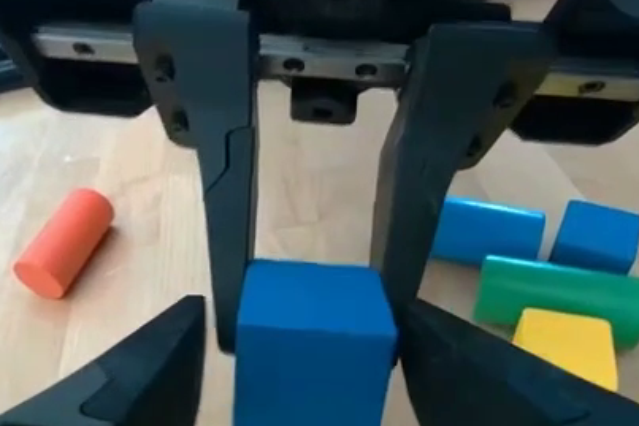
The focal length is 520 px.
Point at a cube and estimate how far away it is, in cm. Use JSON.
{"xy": [316, 350], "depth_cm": 9.3}
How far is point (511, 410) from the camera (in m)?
0.07
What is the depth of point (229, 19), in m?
0.12
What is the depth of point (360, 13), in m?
0.13
